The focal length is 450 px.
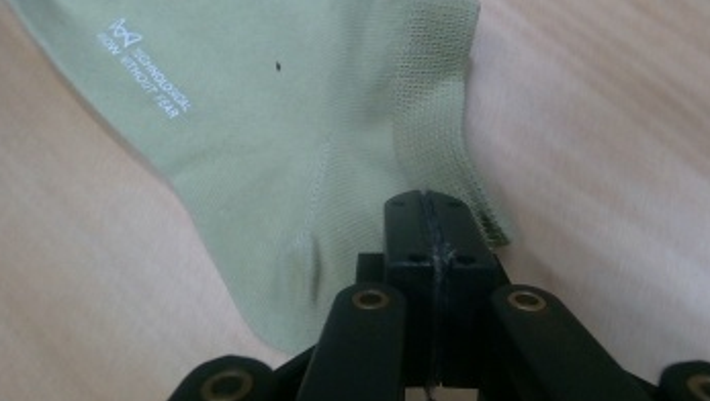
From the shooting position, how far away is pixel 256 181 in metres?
0.122

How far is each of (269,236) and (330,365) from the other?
2.56 inches

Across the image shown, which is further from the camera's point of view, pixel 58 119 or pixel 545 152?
pixel 58 119

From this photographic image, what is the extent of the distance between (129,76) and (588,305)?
0.141m

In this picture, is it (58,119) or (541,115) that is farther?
(58,119)

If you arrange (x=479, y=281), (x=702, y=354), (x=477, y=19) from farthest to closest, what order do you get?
1. (x=477, y=19)
2. (x=702, y=354)
3. (x=479, y=281)

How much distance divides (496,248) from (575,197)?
0.97 inches

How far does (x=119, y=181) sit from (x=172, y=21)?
0.166ft

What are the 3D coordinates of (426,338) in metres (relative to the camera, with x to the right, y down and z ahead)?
(0.013, 0.024, 0.077)

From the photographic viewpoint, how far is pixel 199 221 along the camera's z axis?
123 mm

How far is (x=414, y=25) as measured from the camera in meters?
0.119

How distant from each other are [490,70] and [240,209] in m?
0.078

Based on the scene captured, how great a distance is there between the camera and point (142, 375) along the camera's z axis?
0.386 feet

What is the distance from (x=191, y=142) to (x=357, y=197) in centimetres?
5.1

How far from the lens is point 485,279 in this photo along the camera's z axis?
0.243ft

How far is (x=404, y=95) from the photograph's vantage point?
0.116 m

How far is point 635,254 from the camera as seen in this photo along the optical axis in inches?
4.10

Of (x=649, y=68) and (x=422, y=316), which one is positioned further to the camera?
(x=649, y=68)

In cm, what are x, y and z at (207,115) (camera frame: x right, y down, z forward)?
(-4.2, -2.4, 12.9)

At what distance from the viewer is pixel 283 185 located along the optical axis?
0.397ft

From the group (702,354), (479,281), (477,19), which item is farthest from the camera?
(477,19)

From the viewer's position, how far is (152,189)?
129 mm

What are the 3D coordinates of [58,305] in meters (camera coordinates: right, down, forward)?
(-0.082, 0.029, 0.126)
